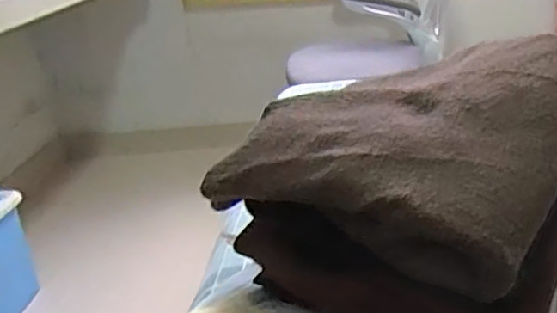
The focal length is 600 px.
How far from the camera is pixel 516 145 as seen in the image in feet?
1.343

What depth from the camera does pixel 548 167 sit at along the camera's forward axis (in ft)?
1.321

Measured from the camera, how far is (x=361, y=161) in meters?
0.450

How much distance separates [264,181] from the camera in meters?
0.493

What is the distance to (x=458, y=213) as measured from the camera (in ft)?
1.252

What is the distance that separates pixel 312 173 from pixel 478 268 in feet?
0.486

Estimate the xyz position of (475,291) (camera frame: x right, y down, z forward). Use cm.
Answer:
(13.3, 9.2, 38.9)

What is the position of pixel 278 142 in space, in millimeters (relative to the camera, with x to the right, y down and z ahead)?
(3, -12, 519)

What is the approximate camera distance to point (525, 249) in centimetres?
39.3

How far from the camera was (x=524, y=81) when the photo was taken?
0.452 meters

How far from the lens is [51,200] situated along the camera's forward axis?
218.0 cm

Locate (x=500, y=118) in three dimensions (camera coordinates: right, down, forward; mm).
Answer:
(168, -29, 432)

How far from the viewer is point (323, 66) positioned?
6.178 feet
